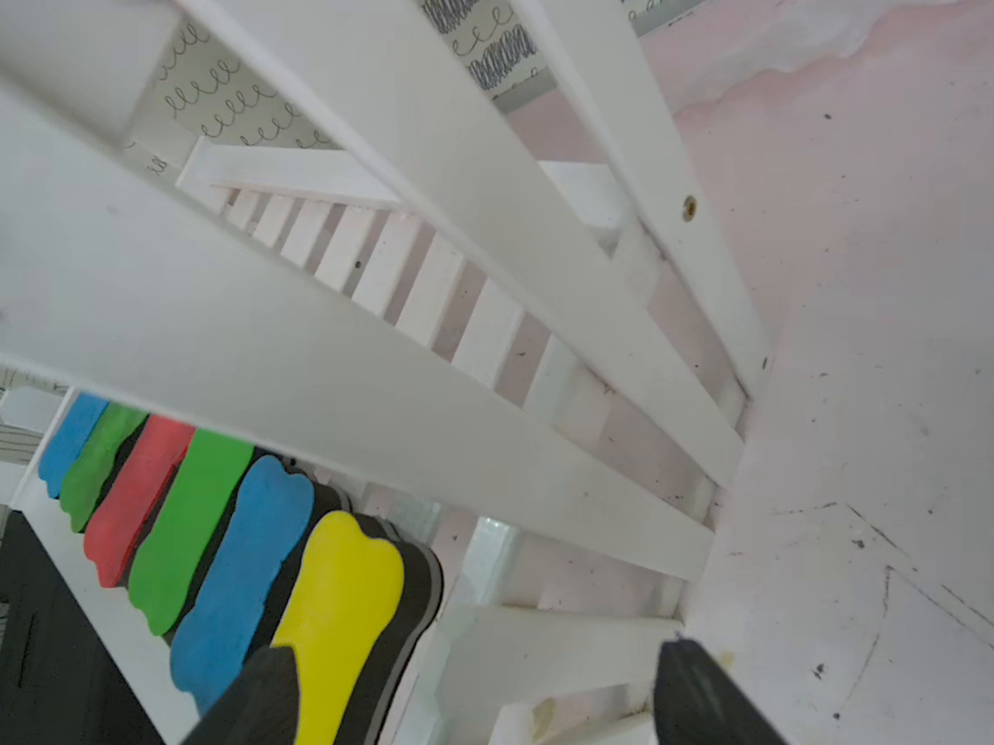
lateral gap from the fingertips to the yellow bone-shaped eraser at (346, 624) = 3.4 centimeters to the left
gripper approach offset of the yellow bone-shaped eraser at (346, 624) = 4.8 centimeters
